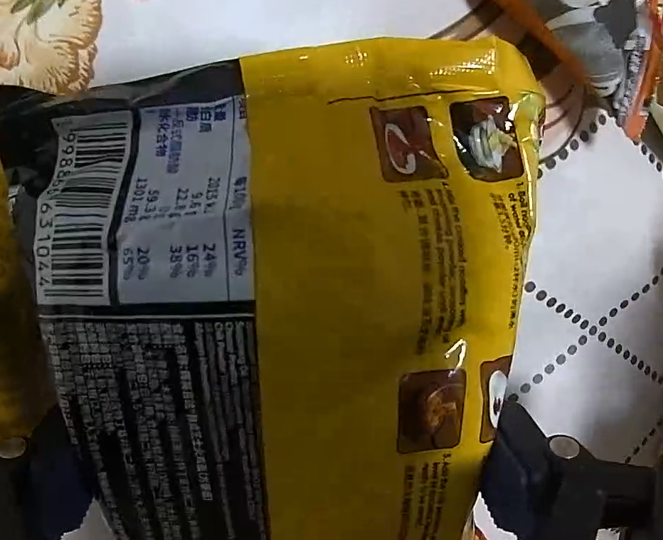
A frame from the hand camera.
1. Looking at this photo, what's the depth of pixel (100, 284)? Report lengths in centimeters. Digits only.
6.3
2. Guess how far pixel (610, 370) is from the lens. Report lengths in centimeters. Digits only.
12.9
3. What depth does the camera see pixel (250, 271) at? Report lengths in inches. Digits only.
2.6
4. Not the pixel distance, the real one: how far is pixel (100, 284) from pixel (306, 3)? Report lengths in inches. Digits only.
3.6
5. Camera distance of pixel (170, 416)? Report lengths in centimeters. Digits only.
6.7
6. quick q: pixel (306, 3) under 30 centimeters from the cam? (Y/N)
Y
